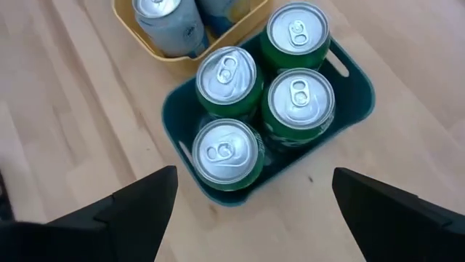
Prompt: What's the grasp width for one of the green cans (meters)?
Response: 0.061 m

